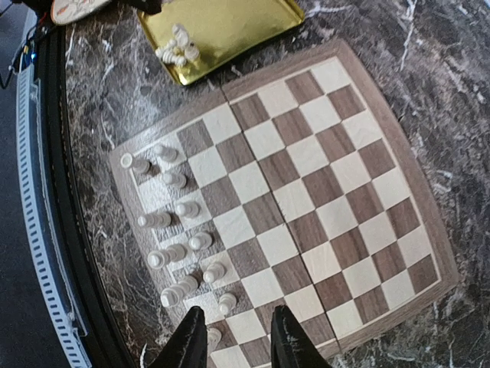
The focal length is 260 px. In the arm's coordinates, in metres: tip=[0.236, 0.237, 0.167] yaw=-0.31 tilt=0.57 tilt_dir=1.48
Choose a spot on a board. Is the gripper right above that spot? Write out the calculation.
Board: at (306, 185)
Spot straight below the gripper: (260, 259)
Error right in the image ≈ 0.041 m
Error up in the image ≈ 0.066 m
Image right, in the arm's axes = (cos(yaw), sin(yaw)) = (cos(-0.31), sin(-0.31)) = (0.952, -0.305)
Image up, in the arm's axes = (-sin(yaw), cos(yaw)) = (0.305, 0.952)
Move = error right · image right + error up · image up = 0.041 · (0.952, -0.305) + 0.066 · (0.305, 0.952) = (0.059, 0.050) m
Target = tip + move = (0.236, 0.237) + (0.059, 0.050) = (0.295, 0.287) m
Length of the move = √(0.059² + 0.050²) = 0.077 m
Lined up (within 0.02 m)? 0.077 ≥ 0.02, so no
